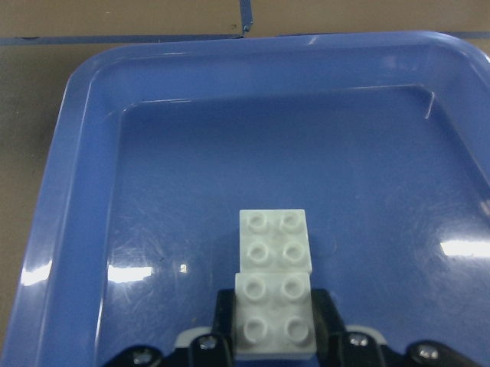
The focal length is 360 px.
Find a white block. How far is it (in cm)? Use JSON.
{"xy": [274, 245], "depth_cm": 16.5}
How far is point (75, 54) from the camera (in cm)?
27.6
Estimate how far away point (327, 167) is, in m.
0.216
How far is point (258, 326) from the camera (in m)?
0.141
